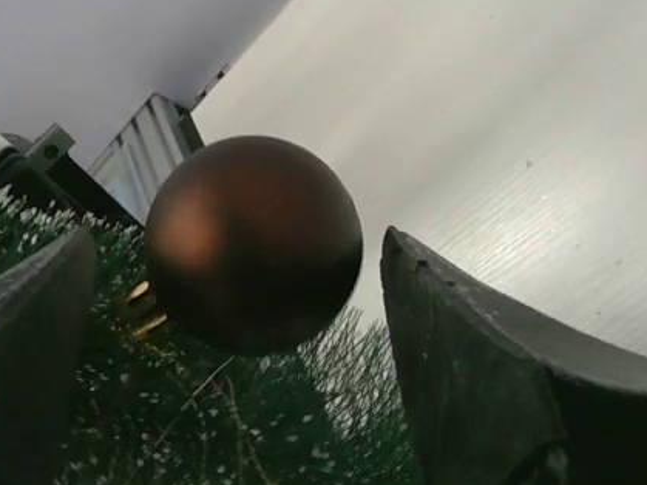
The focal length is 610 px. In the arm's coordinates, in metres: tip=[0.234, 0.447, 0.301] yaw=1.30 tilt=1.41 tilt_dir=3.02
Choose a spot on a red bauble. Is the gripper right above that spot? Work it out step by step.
Red bauble: pixel (252, 227)
Going straight down, the gripper lands at: (239, 244)
Error right in the image ≈ 0.019 m
Error up in the image ≈ -0.006 m, ignoring height (the point only appears above the landing spot because of the viewpoint)
Image right, in the arm's axes = (cos(yaw), sin(yaw)) = (cos(1.30), sin(1.30)) = (0.267, 0.964)
Image up, in the arm's axes = (-sin(yaw), cos(yaw)) = (-0.964, 0.267)
Move = error right * image right + error up * image up = 0.019 * (0.267, 0.964) + (-0.006) * (-0.964, 0.267) = (0.011, 0.017) m
Goal = tip + move = (0.234, 0.447) + (0.011, 0.017) = (0.245, 0.464) m
Distance to move = sqrt(0.011^2 + 0.017^2) = 0.02025 m
Lined up (within 0.02 m)? 0.02025 >= 0.02, so no
